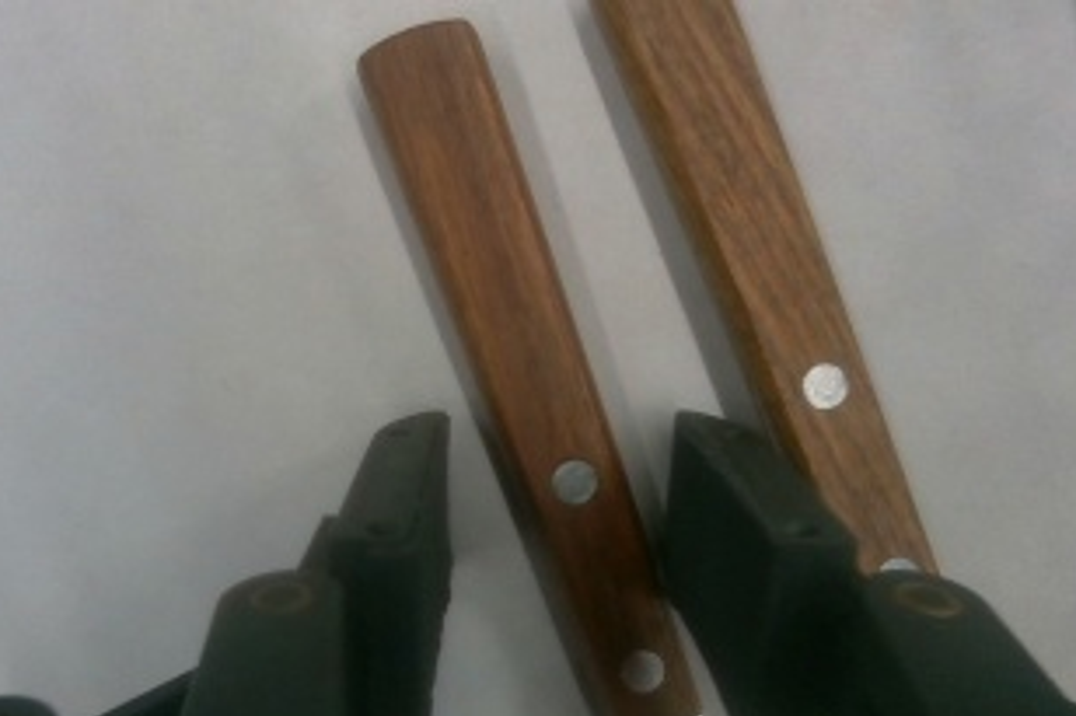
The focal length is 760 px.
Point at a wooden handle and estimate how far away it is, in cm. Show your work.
Position in the image: (424, 71)
Edge pixels: (483, 398), (585, 361)
Size in pixels = sqrt((585 - 483)**2 + (398 - 361)**2) = 109 px
Real size ~ 1.4 cm
Depth = focal length * real size / size in pixels = 760 * 1.4 / 109 = 9.8 cm
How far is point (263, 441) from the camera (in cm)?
10.9
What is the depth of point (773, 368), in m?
0.098
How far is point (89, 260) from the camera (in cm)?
10.7
